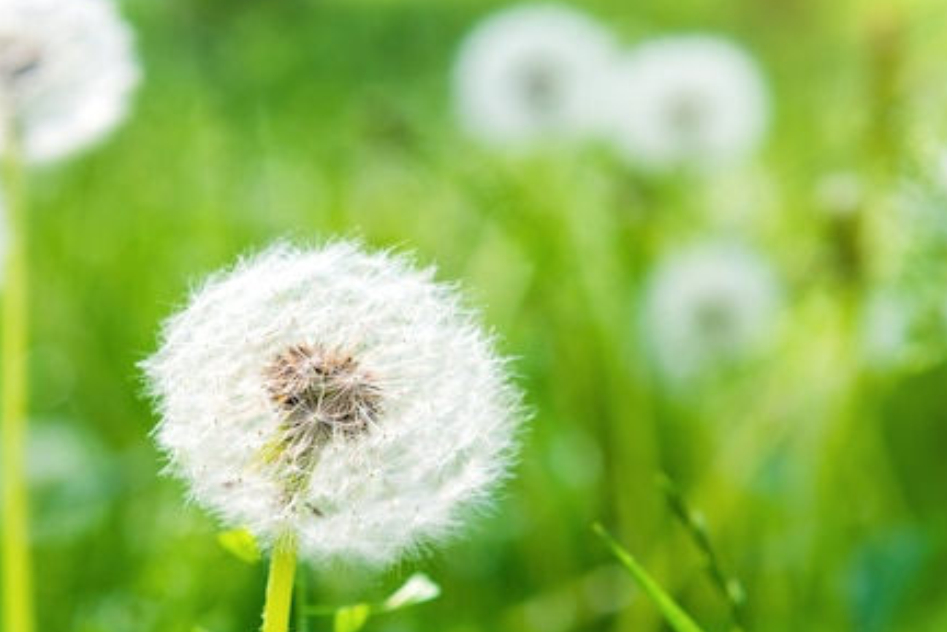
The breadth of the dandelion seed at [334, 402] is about 45 mm.
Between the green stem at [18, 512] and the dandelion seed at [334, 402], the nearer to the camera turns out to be the dandelion seed.
